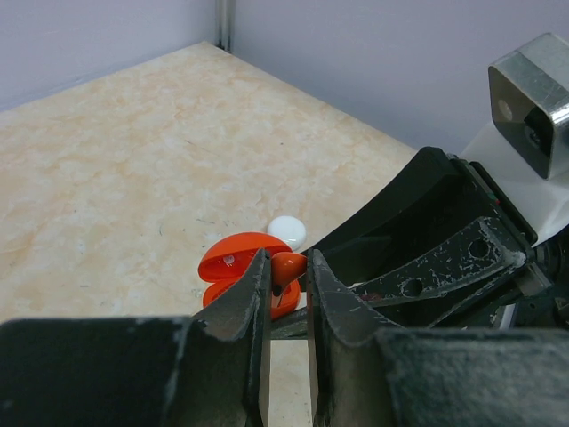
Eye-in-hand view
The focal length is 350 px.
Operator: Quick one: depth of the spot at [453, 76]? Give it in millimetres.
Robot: 568
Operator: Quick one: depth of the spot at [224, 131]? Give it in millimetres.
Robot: 574
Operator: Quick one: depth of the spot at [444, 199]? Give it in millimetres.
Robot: 170
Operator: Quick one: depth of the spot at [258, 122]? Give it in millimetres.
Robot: 604
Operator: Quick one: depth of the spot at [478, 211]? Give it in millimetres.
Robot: 153
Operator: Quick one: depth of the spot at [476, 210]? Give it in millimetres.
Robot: 154
